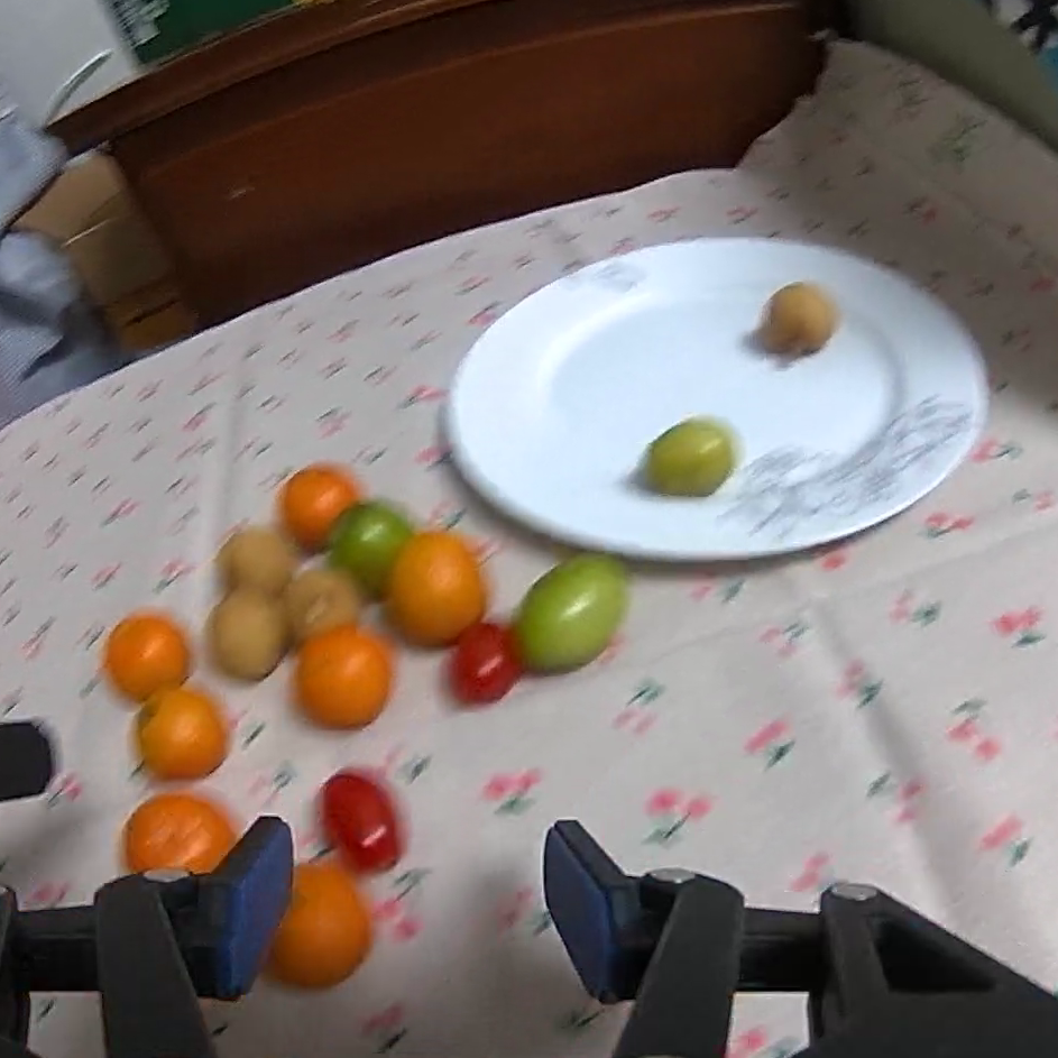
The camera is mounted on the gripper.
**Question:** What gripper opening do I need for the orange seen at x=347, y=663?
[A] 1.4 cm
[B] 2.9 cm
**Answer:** [B]

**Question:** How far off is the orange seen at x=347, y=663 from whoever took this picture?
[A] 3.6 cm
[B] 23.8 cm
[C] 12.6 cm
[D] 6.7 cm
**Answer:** [B]

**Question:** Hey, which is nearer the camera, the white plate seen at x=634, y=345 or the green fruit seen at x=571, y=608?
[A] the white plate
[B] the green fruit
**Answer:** [B]

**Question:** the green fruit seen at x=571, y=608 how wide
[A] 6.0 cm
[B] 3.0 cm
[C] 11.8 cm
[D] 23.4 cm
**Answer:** [B]

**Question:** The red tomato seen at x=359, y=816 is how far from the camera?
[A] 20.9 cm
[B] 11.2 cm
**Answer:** [A]

